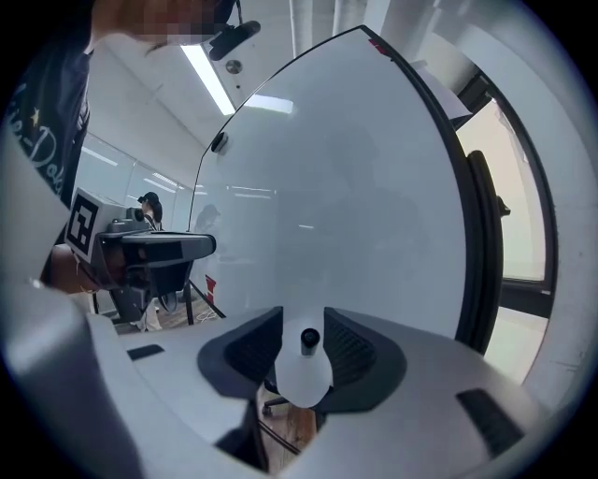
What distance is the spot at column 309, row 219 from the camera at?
Roughly 0.210 m.
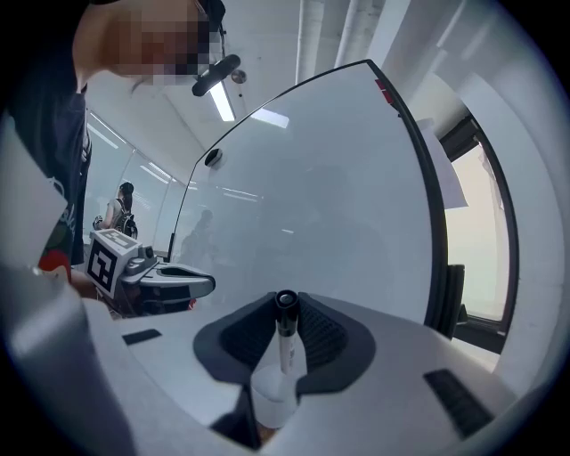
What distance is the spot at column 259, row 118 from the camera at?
Roughly 0.432 m.
